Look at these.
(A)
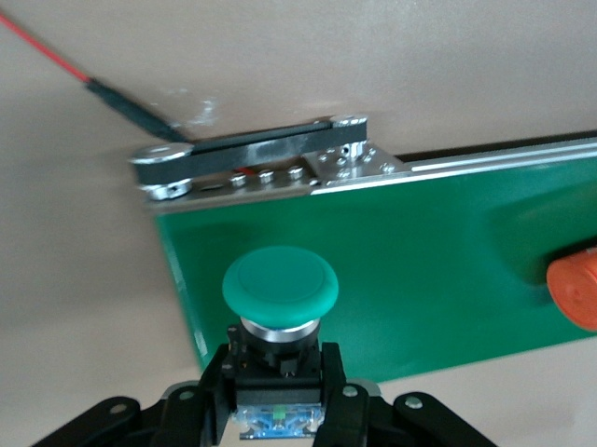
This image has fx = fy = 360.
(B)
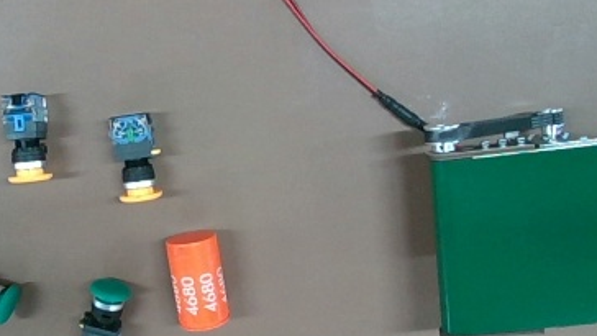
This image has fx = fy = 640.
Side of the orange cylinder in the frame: left.
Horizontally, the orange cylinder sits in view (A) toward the right.
